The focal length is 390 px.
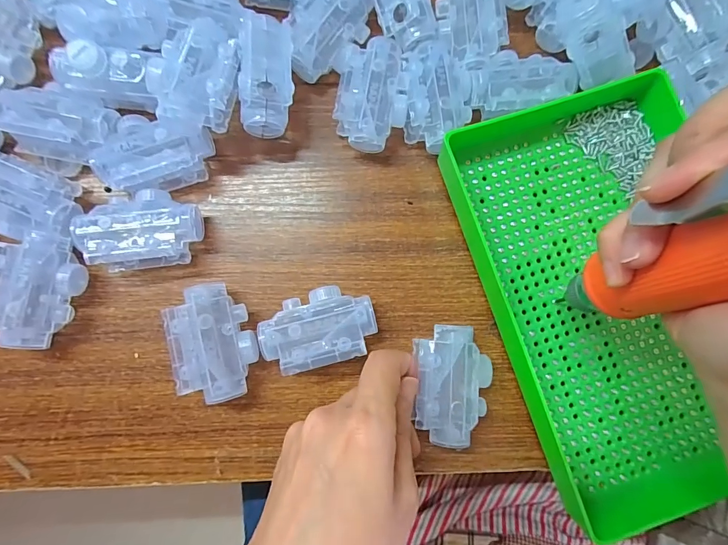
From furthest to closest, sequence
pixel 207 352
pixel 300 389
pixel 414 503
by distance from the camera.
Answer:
pixel 300 389
pixel 207 352
pixel 414 503

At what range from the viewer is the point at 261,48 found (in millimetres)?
237

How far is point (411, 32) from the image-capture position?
0.256 metres

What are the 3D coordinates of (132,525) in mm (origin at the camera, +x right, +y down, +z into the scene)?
(-923, 1011, 1575)

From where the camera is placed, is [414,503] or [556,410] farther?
[556,410]

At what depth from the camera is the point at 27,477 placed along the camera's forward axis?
24.1 cm

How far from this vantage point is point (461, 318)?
257 mm

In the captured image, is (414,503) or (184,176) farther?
(184,176)

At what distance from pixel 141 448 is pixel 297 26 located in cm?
28.4

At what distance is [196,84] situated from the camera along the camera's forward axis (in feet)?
0.728

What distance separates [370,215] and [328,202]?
0.030 meters

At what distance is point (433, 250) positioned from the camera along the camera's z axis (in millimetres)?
263

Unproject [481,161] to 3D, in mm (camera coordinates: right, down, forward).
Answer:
(79, -75, 257)

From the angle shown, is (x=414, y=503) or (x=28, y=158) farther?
(x=28, y=158)

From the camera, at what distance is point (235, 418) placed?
0.816 feet

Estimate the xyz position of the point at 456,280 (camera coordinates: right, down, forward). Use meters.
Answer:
(0.063, 0.005, 0.260)

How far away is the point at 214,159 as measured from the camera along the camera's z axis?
0.267 m

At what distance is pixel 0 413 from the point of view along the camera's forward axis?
24.8 cm

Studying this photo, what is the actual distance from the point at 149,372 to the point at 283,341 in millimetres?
95

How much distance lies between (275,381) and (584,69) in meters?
0.282

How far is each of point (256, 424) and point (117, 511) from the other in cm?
173.7

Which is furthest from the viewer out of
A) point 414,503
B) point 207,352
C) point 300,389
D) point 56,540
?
point 56,540

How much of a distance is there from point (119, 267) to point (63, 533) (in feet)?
5.360
